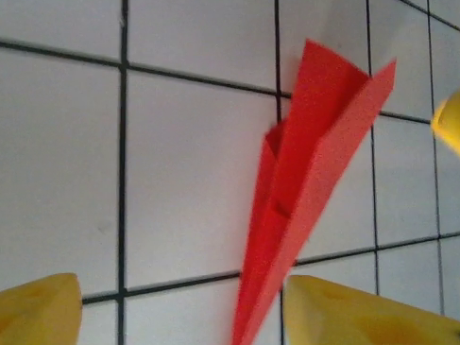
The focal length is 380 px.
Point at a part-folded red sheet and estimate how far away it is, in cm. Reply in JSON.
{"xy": [296, 144], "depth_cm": 21.0}
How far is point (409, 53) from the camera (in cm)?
31.2
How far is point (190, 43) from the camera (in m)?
0.19
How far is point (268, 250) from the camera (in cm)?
19.6
